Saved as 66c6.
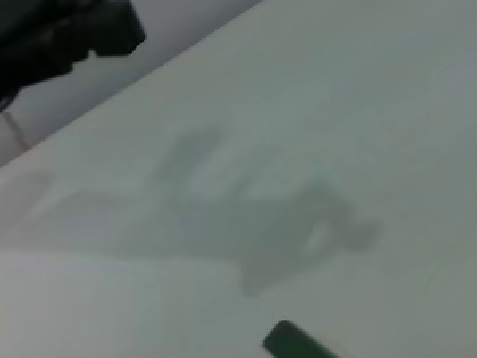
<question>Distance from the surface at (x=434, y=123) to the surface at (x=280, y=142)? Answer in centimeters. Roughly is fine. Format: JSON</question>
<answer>{"answer_cm": 12}</answer>
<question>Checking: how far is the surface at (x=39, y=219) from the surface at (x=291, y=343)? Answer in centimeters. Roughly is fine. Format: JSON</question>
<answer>{"answer_cm": 38}</answer>
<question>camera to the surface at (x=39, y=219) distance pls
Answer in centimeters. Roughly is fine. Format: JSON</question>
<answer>{"answer_cm": 75}</answer>
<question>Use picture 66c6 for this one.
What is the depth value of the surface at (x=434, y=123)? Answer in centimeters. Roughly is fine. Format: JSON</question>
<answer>{"answer_cm": 63}</answer>
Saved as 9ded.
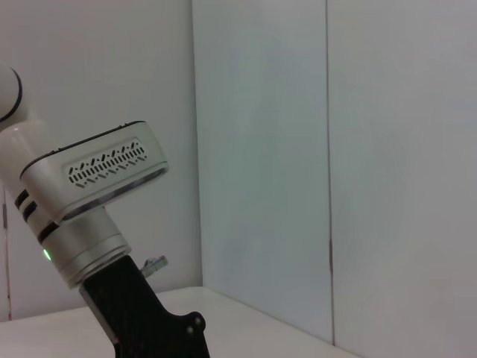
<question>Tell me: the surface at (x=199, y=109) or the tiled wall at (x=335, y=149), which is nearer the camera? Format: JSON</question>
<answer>{"answer": "tiled wall at (x=335, y=149)"}</answer>
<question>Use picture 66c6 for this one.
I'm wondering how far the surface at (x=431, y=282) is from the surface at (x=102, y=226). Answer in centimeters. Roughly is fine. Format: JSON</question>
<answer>{"answer_cm": 27}</answer>
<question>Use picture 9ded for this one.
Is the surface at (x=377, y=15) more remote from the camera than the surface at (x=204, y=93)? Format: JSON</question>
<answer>{"answer": false}</answer>
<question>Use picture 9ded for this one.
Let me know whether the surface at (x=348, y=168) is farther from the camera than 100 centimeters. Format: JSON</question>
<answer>{"answer": false}</answer>
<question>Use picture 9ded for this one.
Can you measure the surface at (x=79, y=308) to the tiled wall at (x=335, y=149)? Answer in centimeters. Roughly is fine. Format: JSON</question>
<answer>{"answer_cm": 56}</answer>
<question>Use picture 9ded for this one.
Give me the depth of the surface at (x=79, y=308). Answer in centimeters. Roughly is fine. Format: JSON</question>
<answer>{"answer_cm": 84}</answer>
